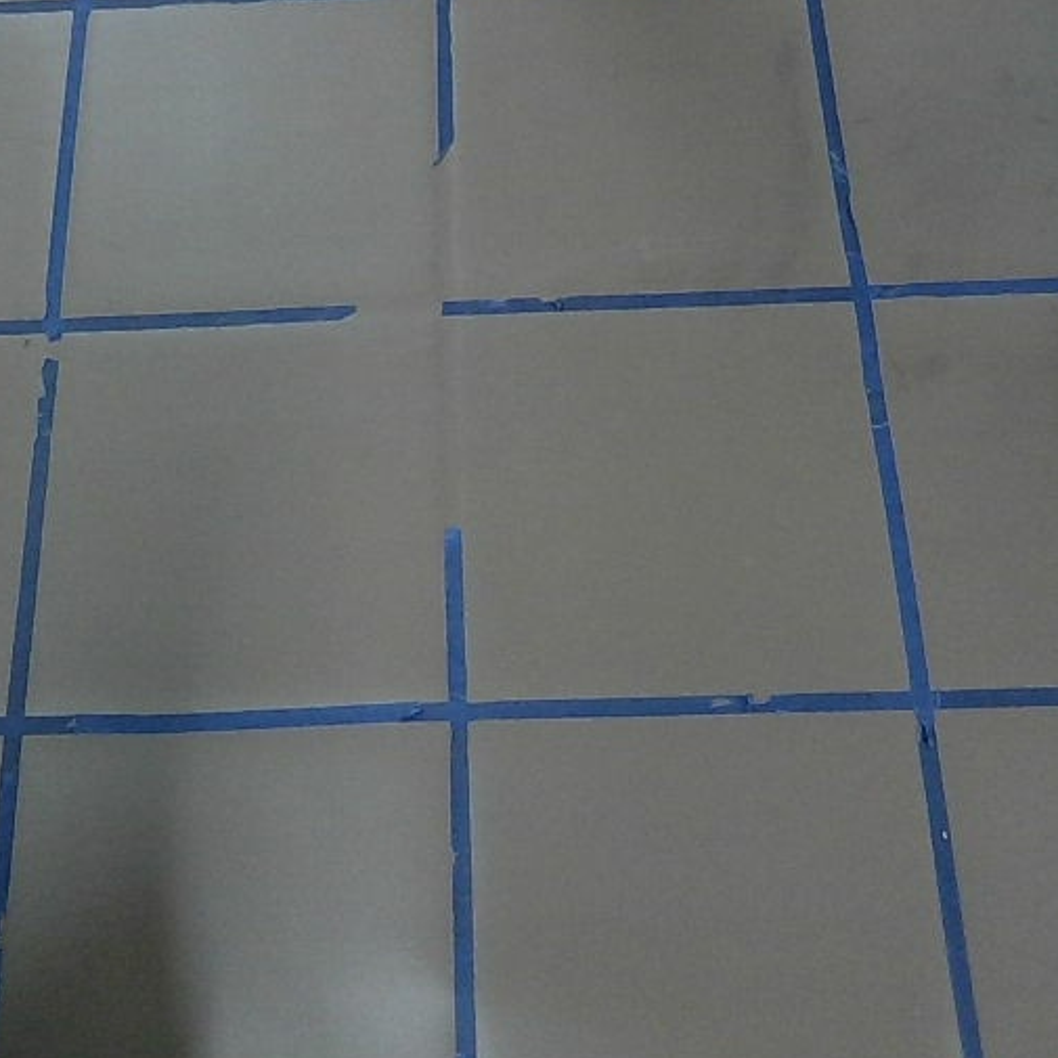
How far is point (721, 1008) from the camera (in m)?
0.718
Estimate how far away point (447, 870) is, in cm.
75.3
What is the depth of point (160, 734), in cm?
78.9
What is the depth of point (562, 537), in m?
0.826
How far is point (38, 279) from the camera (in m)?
0.906
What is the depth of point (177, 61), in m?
0.971
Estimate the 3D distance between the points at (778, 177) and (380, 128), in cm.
25.2
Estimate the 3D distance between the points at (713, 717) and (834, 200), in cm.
32.8
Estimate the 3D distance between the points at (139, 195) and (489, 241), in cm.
22.5
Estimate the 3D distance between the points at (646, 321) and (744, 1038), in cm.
38.5
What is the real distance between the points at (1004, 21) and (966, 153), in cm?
10.6
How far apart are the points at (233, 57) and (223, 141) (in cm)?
6.4
